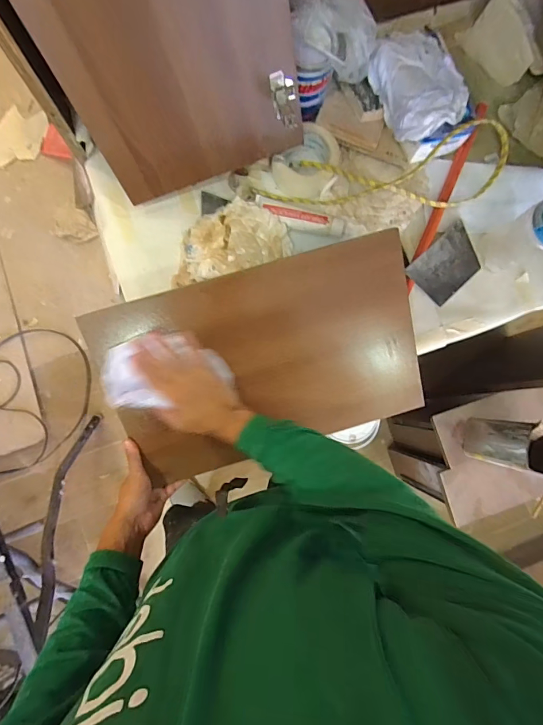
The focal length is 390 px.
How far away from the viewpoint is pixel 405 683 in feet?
0.654

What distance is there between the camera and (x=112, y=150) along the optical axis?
0.552 m

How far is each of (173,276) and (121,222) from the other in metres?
0.133

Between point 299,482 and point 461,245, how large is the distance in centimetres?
51.1

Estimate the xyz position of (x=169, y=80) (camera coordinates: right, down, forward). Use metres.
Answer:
(-0.133, -0.366, 0.507)

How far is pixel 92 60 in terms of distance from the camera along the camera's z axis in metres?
0.468

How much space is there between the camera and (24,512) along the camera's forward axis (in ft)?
4.549

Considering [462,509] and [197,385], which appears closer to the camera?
[197,385]

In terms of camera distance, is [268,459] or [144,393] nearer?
[268,459]

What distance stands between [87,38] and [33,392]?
124.4 cm

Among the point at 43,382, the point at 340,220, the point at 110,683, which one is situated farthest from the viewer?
the point at 43,382

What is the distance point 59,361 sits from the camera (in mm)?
1450

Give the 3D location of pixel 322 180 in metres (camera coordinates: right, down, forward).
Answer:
(0.086, -0.307, 0.659)

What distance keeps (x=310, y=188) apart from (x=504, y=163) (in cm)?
33.4

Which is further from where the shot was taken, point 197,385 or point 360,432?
point 360,432

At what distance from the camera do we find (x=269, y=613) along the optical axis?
289mm

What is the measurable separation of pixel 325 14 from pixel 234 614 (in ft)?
2.427

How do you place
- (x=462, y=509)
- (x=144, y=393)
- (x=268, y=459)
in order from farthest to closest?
(x=462, y=509), (x=144, y=393), (x=268, y=459)

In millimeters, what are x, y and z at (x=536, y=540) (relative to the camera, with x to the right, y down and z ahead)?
(935, 625, 1373)

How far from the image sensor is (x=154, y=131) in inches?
21.69

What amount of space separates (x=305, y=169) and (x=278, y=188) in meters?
0.063

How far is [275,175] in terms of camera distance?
68.6cm

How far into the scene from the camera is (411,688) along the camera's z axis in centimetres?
19.6
